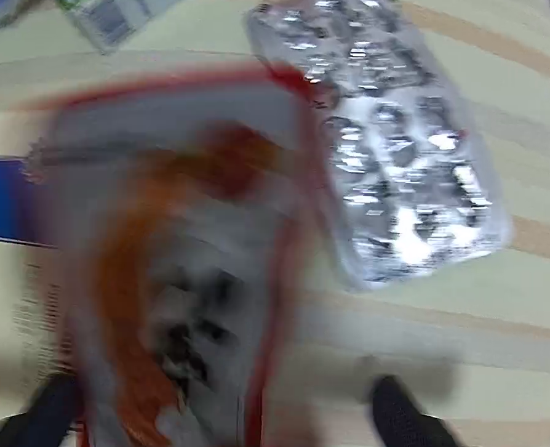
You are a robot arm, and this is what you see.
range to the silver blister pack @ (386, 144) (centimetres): 12.0
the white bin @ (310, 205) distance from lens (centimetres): no white bin in this image
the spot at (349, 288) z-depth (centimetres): 11.4
